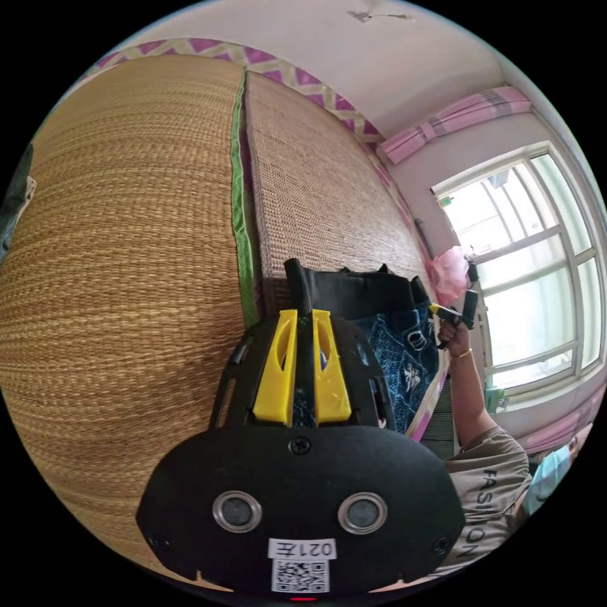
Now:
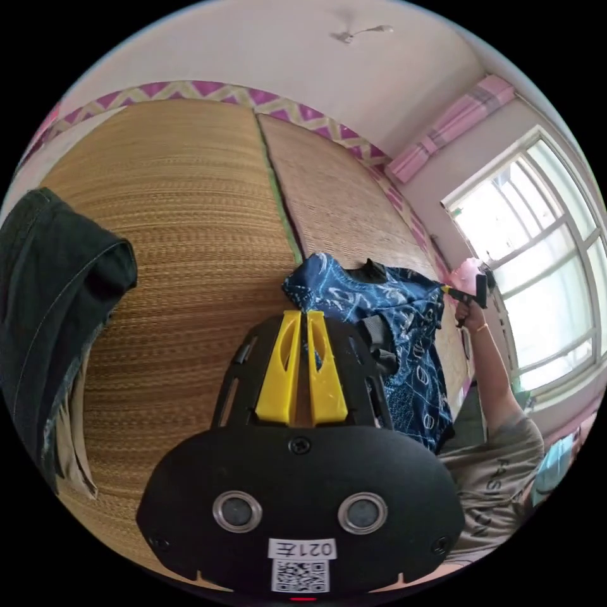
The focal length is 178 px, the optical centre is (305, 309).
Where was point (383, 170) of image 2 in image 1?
[374, 148]
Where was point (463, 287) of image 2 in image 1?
[445, 276]
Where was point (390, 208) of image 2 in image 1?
[377, 180]
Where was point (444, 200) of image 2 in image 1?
[434, 187]
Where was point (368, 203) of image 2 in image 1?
[353, 165]
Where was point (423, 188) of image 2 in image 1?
[414, 172]
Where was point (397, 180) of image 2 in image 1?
[387, 160]
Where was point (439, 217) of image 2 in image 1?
[426, 203]
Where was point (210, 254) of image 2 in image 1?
[116, 163]
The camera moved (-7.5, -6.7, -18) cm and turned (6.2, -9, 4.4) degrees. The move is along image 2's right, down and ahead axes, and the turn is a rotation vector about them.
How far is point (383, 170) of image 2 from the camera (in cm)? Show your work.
Same point in image 1: (374, 148)
Lens distortion: too large to triangulate
Depth ≈ 211.4 cm
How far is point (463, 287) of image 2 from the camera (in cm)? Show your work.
Same point in image 1: (445, 276)
Lens distortion: too large to triangulate
Depth ≈ 129.2 cm
